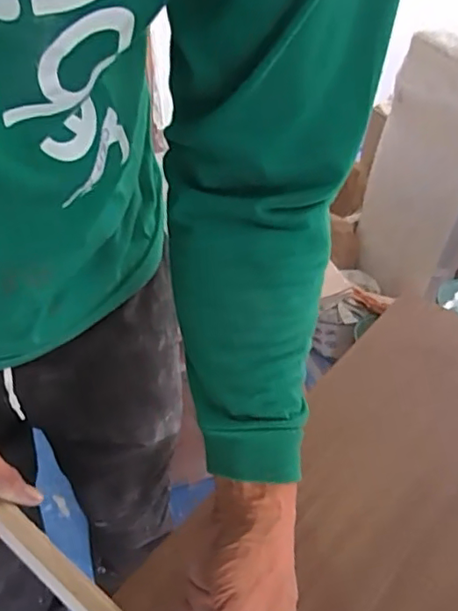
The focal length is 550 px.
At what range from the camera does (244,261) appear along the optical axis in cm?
36.5

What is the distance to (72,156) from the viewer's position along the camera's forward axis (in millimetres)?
335

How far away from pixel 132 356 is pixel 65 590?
257 mm

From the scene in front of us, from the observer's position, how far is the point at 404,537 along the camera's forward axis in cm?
57.8

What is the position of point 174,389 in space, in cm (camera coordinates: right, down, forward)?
(-6.4, 10.2, 64.5)

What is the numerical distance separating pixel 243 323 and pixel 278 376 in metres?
0.042

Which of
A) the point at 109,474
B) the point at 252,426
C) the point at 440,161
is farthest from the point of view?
the point at 440,161

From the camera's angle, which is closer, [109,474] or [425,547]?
[425,547]

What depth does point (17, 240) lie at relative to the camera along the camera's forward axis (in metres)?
0.359

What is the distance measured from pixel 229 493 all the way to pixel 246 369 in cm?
9.5

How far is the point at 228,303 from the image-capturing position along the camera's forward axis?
1.209 ft

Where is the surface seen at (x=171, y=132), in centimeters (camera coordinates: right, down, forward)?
(-3.8, -10.9, 40.6)

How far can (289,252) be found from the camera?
0.364 meters

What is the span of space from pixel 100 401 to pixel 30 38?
39.1cm

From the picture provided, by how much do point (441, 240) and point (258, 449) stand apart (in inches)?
47.86

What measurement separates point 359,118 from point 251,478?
0.746ft

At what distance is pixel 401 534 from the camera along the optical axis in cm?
58.3

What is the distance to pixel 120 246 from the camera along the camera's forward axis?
52.9 centimetres

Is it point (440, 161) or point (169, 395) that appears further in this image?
point (440, 161)

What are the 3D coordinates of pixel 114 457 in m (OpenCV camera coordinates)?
(-0.146, 0.196, 0.682)

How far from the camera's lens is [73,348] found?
0.545m

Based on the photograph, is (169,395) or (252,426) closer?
(252,426)

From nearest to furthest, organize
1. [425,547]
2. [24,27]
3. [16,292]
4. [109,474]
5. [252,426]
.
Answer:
[24,27], [252,426], [16,292], [425,547], [109,474]
